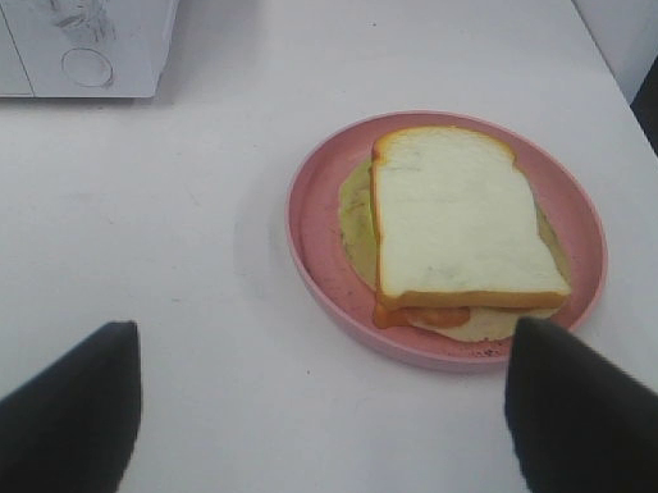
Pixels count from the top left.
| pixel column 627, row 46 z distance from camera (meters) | 0.563 |
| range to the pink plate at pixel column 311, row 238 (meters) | 0.441 |
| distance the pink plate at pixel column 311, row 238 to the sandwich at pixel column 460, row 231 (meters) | 0.104 |
